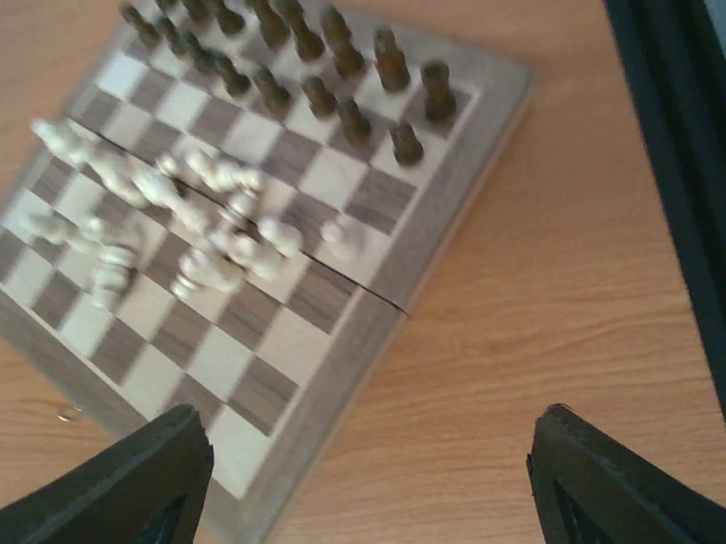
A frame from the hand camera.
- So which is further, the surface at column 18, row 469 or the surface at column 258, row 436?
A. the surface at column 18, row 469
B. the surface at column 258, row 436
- A
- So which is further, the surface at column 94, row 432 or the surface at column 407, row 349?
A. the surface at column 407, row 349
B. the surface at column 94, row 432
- B
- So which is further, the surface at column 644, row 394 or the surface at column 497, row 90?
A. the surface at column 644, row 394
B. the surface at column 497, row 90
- B
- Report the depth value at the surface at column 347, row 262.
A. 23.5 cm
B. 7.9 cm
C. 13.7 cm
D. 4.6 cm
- A
